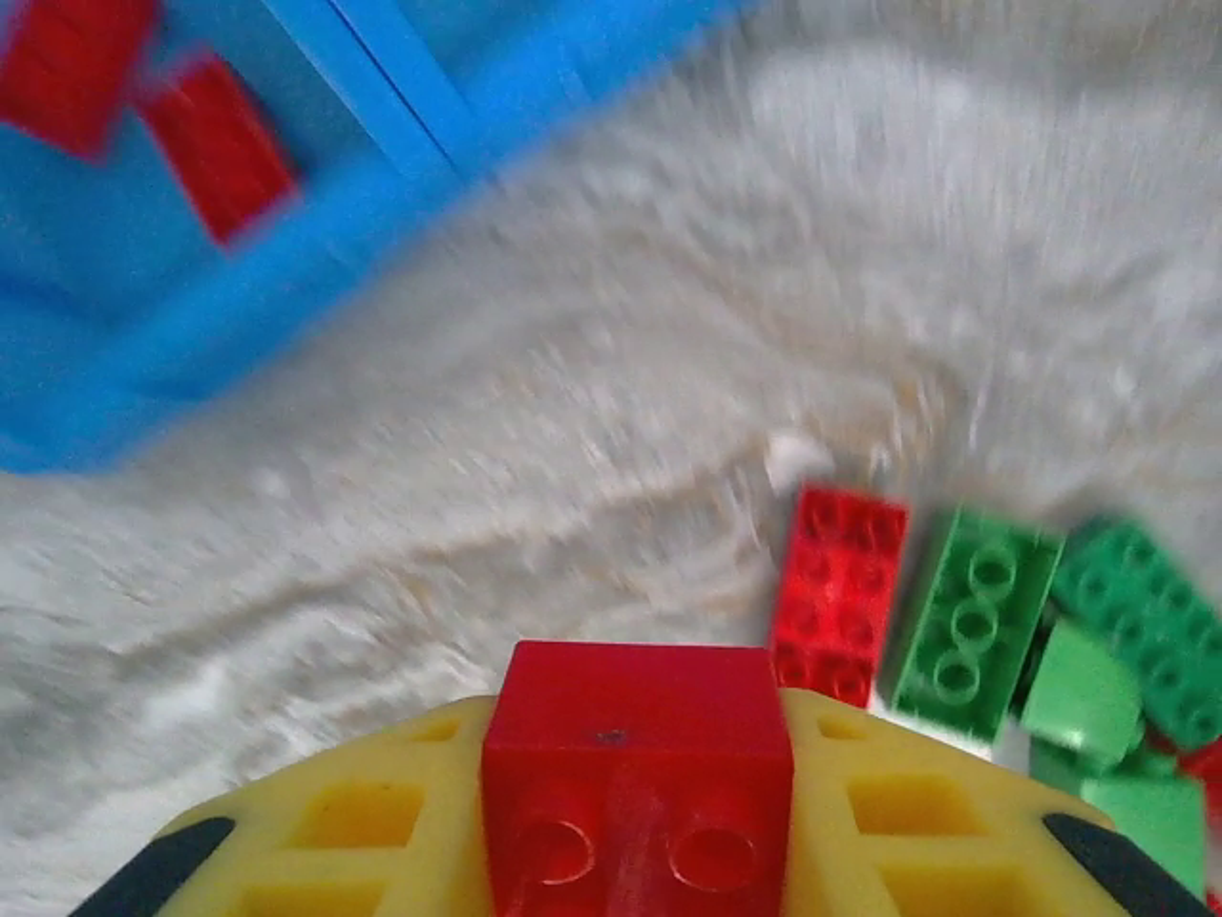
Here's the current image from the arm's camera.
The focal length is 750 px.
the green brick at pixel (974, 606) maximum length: 6.2 cm
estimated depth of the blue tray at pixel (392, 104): 18.5 cm
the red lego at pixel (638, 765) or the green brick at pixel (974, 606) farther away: The green brick
